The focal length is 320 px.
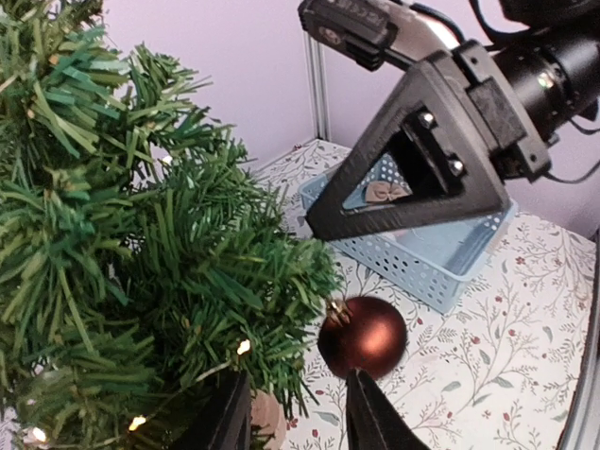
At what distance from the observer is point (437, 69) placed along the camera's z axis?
4.26 inches

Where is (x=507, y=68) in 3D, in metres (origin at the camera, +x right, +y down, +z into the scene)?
(0.103, -0.077, 0.124)

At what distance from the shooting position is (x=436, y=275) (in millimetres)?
359

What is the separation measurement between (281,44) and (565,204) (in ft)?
2.338

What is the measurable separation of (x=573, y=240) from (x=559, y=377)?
293 mm

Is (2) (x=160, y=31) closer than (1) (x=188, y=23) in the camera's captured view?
Yes

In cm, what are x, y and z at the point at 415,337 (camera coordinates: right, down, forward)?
(14.5, 14.1, 37.2)

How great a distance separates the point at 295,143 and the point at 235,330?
0.758 m

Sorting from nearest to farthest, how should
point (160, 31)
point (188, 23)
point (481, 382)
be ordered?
point (481, 382), point (160, 31), point (188, 23)

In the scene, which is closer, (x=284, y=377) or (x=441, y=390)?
(x=284, y=377)

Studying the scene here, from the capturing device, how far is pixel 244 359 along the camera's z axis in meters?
0.111

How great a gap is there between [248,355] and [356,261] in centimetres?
38.4

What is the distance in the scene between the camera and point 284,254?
0.114m

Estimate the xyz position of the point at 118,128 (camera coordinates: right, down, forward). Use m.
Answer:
(-0.064, -0.034, 0.097)

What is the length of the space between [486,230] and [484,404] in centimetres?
29.3

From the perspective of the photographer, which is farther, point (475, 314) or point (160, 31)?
point (160, 31)

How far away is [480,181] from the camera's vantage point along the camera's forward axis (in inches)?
4.41

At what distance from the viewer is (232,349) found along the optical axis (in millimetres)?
109

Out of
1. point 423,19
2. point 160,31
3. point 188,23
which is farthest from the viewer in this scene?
point 188,23

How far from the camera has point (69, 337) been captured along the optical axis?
0.070 metres

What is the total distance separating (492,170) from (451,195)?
2.0 cm

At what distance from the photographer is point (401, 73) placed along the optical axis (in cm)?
62.3

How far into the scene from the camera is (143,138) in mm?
102
